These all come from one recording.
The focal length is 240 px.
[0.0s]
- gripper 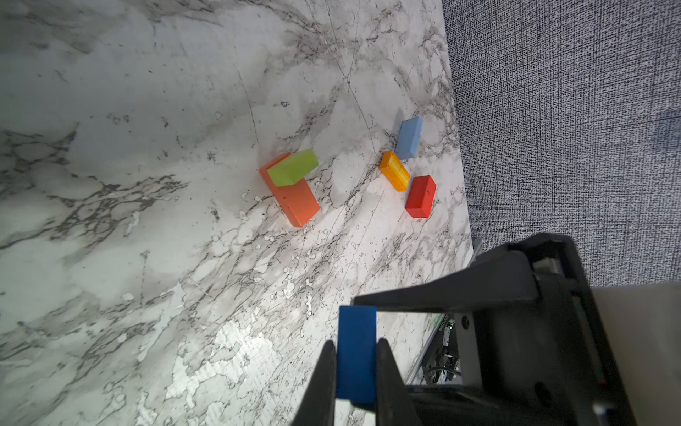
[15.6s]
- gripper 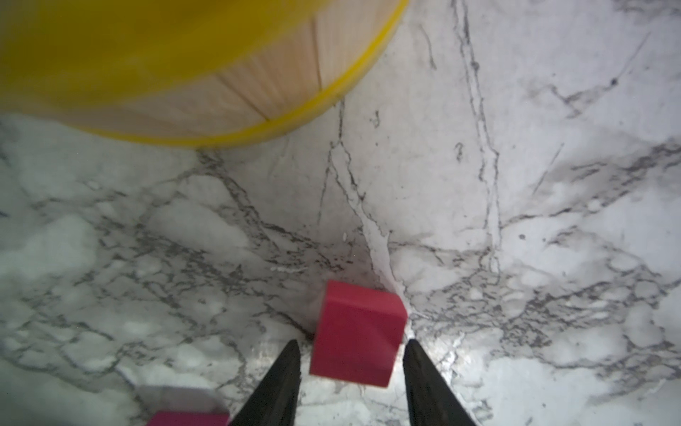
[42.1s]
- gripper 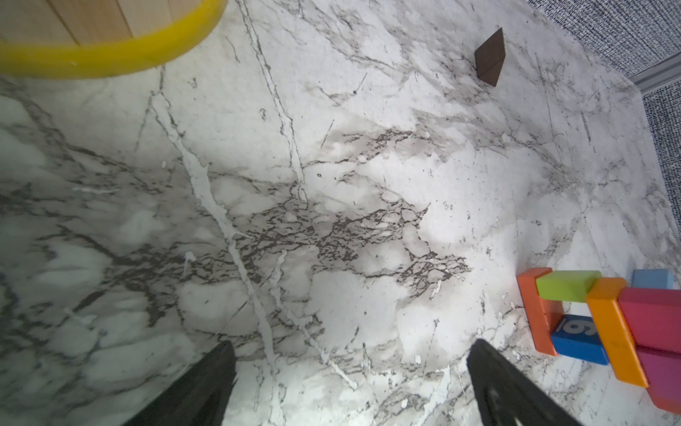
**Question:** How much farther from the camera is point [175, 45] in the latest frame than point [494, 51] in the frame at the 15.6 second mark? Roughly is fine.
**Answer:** 26 mm

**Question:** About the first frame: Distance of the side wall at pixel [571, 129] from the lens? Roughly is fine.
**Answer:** 485 mm

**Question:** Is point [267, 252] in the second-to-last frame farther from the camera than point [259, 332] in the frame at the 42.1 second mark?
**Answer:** no

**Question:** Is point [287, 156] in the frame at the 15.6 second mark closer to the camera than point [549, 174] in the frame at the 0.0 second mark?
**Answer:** yes

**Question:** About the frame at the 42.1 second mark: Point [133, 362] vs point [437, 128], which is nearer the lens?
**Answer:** point [133, 362]

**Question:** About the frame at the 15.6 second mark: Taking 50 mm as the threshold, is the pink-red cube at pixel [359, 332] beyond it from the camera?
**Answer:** yes

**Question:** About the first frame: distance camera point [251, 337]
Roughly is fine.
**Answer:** 207 mm

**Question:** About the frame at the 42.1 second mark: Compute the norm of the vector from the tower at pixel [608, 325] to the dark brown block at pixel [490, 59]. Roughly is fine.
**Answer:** 218 mm

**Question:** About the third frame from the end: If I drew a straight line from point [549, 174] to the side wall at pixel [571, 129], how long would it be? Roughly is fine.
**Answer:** 95 mm

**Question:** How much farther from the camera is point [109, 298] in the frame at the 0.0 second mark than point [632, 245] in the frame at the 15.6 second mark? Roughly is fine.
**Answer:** 40 mm

